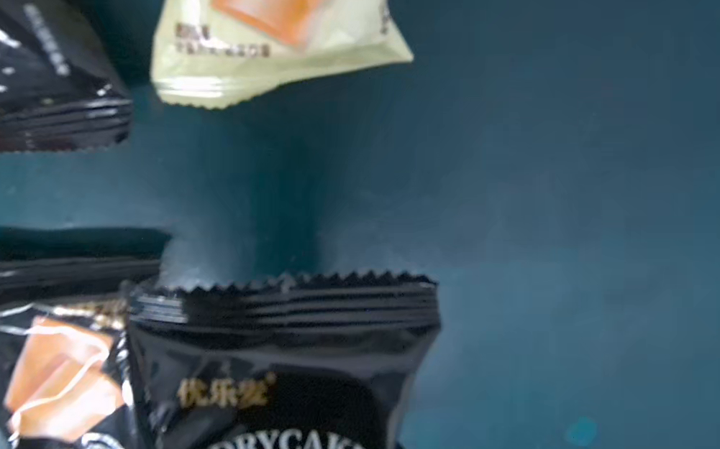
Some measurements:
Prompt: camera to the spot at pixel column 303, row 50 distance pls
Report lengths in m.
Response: About 0.096m

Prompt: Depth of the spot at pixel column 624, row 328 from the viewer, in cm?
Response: About 16.0cm

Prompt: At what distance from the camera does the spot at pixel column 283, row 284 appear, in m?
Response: About 0.073m

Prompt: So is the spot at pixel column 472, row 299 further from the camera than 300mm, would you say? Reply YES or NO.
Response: NO

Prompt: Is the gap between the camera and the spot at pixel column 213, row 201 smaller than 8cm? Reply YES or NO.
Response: NO

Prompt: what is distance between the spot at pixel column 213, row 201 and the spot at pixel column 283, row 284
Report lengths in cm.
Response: About 5.3cm

